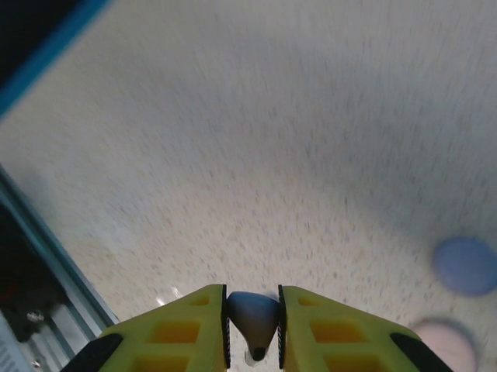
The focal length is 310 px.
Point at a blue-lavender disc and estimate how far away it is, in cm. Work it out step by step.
Position in the image: (465, 266)
Opposite edges: (463, 236), (463, 294)
Span in the image = 294 - 236 = 58 px
Physical span ~ 4.8 cm
Depth = focal length * physical span / span in the image = 310 * 4.8 / 58 = 25.7 cm
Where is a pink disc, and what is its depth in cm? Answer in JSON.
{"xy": [444, 346], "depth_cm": 23.5}
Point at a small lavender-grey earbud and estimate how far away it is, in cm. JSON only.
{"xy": [254, 311], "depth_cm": 8.2}
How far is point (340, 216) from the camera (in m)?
0.306
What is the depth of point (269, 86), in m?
0.380
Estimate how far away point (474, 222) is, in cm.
27.2
